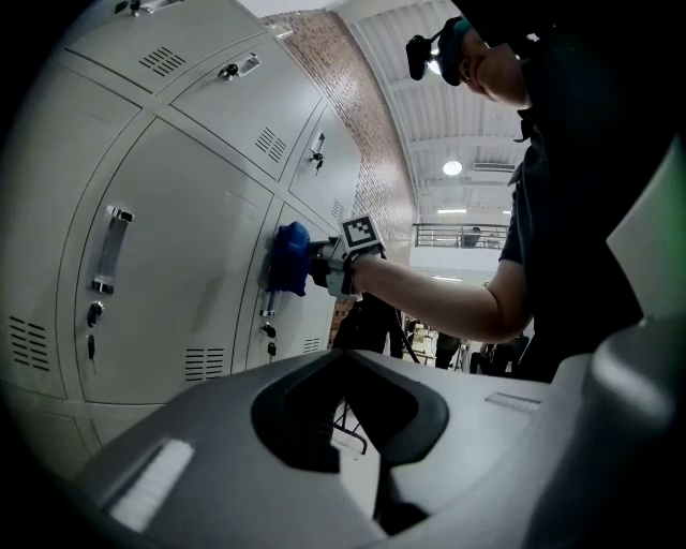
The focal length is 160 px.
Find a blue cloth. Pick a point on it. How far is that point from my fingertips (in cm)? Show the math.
Where the fingertips would meet: at (354, 347), depth ≈ 11.0 cm
Blue cloth: at (289, 269), depth ≈ 31.3 cm
Ahead = object depth - fingertip depth = 31.3 - 11.0 = 20.3 cm
Right of the fingertips ≈ -11.5 cm
Down from the fingertips ≈ -6.0 cm
Distance = √(ahead² + right² + down²) = √(20.3² + (-11.5)² + (-6.0)²) = 24.1 cm
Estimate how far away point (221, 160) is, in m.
0.201
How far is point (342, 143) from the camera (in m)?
0.522
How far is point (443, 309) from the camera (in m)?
0.255
